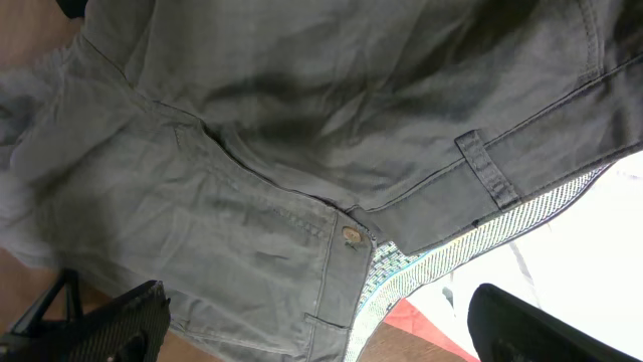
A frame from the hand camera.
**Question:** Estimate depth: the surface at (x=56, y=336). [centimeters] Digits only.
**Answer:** 6.1

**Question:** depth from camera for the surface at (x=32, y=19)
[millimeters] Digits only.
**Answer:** 339

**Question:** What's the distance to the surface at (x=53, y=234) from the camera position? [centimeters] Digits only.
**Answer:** 37.4

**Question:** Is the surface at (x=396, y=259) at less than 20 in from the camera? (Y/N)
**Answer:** Y

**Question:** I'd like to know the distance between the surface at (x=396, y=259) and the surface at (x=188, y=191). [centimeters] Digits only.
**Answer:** 19.0

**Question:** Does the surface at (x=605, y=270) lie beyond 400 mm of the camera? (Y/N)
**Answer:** N

